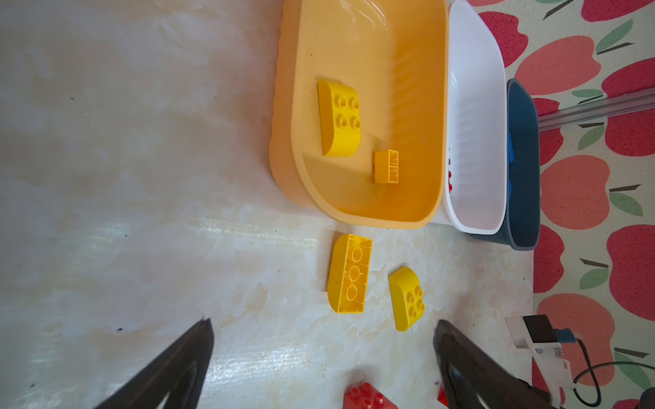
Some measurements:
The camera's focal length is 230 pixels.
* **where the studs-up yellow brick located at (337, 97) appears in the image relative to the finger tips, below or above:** Above
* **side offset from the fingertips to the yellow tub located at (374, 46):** Right by 61 millimetres
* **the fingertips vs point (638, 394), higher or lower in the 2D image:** Higher
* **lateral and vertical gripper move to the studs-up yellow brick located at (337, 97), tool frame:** Right by 16 millimetres / up by 73 millimetres
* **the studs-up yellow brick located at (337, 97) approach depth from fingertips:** 152 millimetres
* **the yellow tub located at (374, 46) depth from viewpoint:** 258 millimetres
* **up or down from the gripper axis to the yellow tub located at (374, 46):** Up
